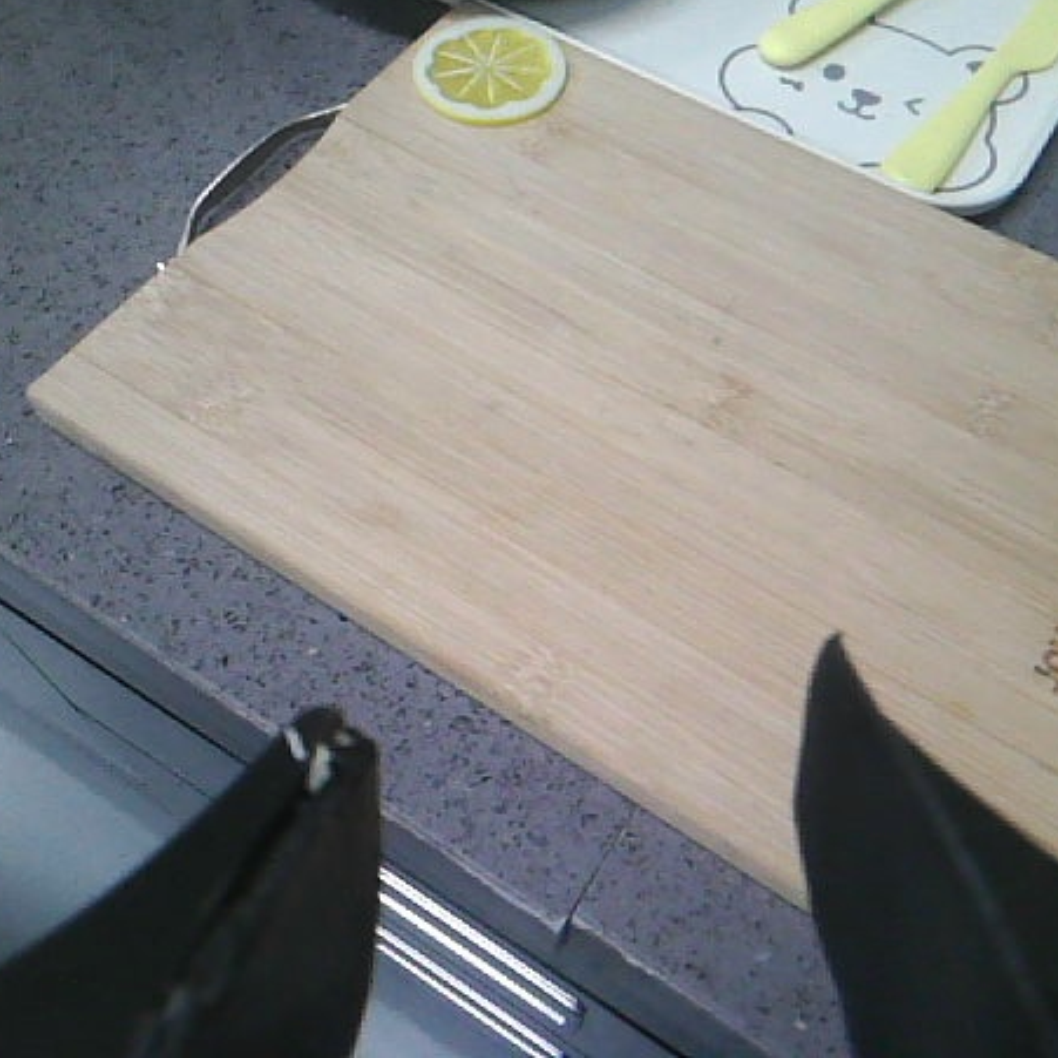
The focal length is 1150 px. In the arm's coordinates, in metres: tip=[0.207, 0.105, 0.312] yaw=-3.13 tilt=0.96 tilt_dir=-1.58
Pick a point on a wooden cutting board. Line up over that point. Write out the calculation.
Wooden cutting board: pixel (615, 399)
Going straight down, the gripper lands at: (570, 1054)
Offset right in the image ≈ 0.018 m
Offset up in the image ≈ 0.188 m
Image right, in the arm's axes = (cos(yaw), sin(yaw)) = (cos(-3.13), sin(-3.13)) = (-1.000, -0.012)
Image up, in the arm's axes = (-sin(yaw), cos(yaw)) = (0.012, -1.000)
Move = offset right · image right + offset up · image up = 0.018 · (-1.000, -0.012) + 0.188 · (0.012, -1.000) = (-0.016, -0.188) m
New position = tip + move = (0.207, 0.105) + (-0.016, -0.188) = (0.191, -0.083) m
Length of the move = √((-0.016)² + (-0.188)²) = 0.189 m
Lined up before moving (within 0.02 m)? 0.189 ≥ 0.02, so no
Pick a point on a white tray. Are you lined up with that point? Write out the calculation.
White tray: pixel (683, 15)
Going straight down, the gripper lands at: (570, 1054)
Offset right in the image ≈ 0.056 m
Offset up in the image ≈ 0.397 m
Image right, in the arm's axes = (cos(yaw), sin(yaw)) = (cos(-3.13), sin(-3.13)) = (-1.000, -0.012)
Image up, in the arm's axes = (-sin(yaw), cos(yaw)) = (0.012, -1.000)
Move = offset right · image right + offset up · image up = 0.056 · (-1.000, -0.012) + 0.397 · (0.012, -1.000) = (-0.051, -0.398) m
New position = tip + move = (0.207, 0.105) + (-0.051, -0.398) = (0.156, -0.293) m
Length of the move = √((-0.051)² + (-0.398)²) = 0.401 m
Lined up (within 0.02 m)? 0.401 ≥ 0.02, so no
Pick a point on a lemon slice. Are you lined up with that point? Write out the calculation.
Lemon slice: pixel (484, 71)
Going straight down, the gripper lands at: (570, 1054)
Offset right in the image ≈ -0.026 m
Offset up in the image ≈ 0.337 m
Image right, in the arm's axes = (cos(yaw), sin(yaw)) = (cos(-3.13), sin(-3.13)) = (-1.000, -0.012)
Image up, in the arm's axes = (-sin(yaw), cos(yaw)) = (0.012, -1.000)
Move = offset right · image right + offset up · image up = -0.026 · (-1.000, -0.012) + 0.337 · (0.012, -1.000) = (0.030, -0.337) m
New position = tip + move = (0.207, 0.105) + (0.030, -0.337) = (0.237, -0.232) m
Length of the move = √(0.030² + (-0.337)²) = 0.338 m
Lined up (within 0.02 m)? 0.338 ≥ 0.02, so no
